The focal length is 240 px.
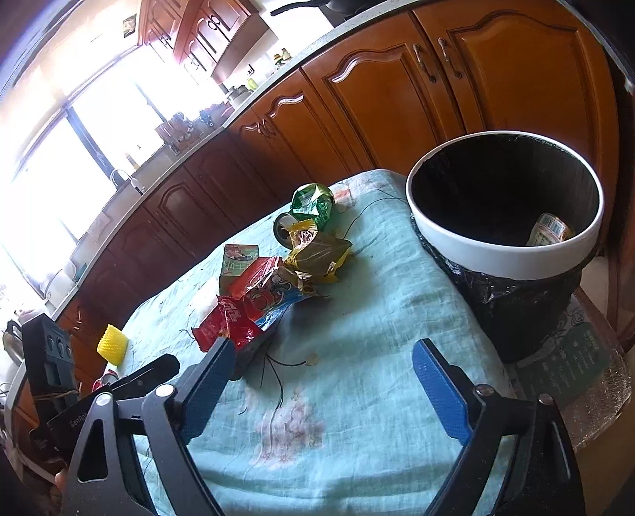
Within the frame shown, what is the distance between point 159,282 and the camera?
1.260 m

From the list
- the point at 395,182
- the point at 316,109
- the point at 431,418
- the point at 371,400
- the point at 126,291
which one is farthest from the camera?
the point at 126,291

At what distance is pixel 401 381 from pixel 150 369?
200 mm

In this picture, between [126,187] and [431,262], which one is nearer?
[431,262]

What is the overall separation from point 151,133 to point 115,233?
94.1cm

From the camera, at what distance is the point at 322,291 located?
20.8 cm

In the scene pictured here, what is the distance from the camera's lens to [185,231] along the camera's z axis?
1.276 meters

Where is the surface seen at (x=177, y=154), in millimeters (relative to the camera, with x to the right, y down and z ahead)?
(-1025, -836, 1372)

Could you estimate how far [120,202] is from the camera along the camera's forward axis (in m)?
1.284

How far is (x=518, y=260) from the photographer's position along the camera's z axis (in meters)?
0.110

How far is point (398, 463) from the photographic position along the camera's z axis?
3.47 inches

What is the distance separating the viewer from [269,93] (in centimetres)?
77.2

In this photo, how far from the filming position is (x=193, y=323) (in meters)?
0.323

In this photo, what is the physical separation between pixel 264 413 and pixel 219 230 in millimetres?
1421

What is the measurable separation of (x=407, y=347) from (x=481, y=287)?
0.065m

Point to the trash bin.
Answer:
(504,246)

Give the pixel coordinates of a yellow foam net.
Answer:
(113, 343)

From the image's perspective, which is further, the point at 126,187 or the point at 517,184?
the point at 126,187

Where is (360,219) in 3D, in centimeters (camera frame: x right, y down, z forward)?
(4.0, -5.4, 24.7)
